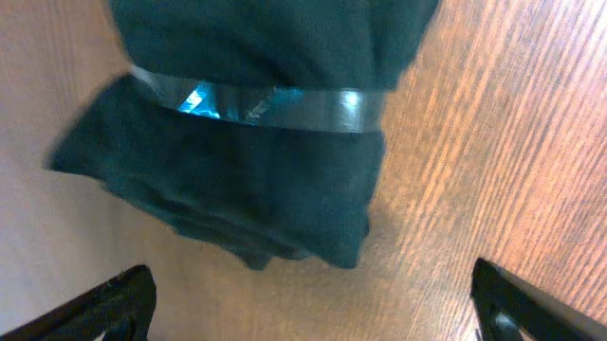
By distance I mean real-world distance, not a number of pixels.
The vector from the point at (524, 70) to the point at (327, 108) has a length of 7.0cm.
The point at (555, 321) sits 6.1cm from the camera.
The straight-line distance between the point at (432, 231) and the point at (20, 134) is 27.8cm.
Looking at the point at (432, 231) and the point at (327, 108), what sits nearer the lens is the point at (327, 108).
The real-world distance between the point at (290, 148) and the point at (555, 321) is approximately 8.6cm.
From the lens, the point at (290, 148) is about 11.6cm away.
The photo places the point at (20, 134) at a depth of 21.8cm.
